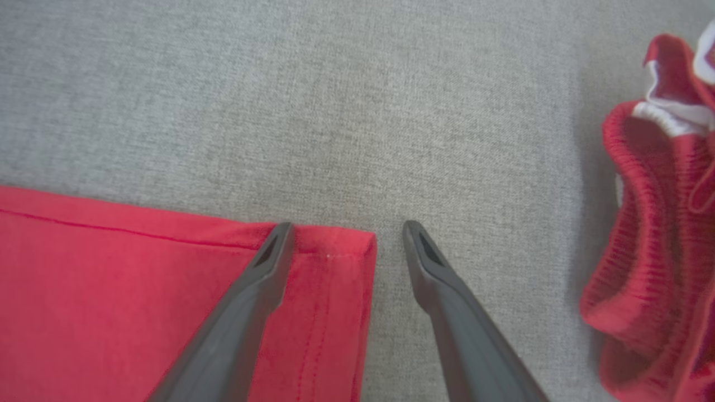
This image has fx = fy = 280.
(1) how much behind the spot at pixel (96, 264) is the spot at pixel (553, 277)
(Unit: inches) Tell me briefly.
Solution: Looks like 0.9 inches.
(2) distance camera the spot at pixel (479, 314)
(Unit: inches) Tell me briefly.
Solution: 2.7 inches or so.
(3) How far away does the spot at pixel (73, 86) sit from the point where this was shot? (Unit: inches) Answer in a sentence.
Solution: It's roughly 3.8 inches from the lens.
(4) So how far away from us is the crumpled red garment at (642, 250) in this picture? (Unit: inches) Answer in a sentence.
Solution: The camera is 3.7 inches from the crumpled red garment at (642, 250).
(5) Measure the crumpled red garment at (642, 250) to the spot at pixel (288, 249), straight line. (Unit: inches) Tell me briefly.
Solution: Just about 5.0 inches.
